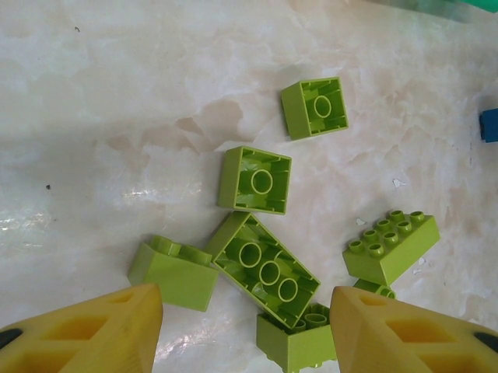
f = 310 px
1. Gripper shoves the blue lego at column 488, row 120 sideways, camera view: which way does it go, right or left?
Right
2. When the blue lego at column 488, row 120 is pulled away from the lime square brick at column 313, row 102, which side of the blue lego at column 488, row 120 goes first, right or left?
Right
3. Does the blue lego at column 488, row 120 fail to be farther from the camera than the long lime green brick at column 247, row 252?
No
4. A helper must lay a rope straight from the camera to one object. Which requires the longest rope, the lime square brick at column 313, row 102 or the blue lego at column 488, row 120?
The blue lego
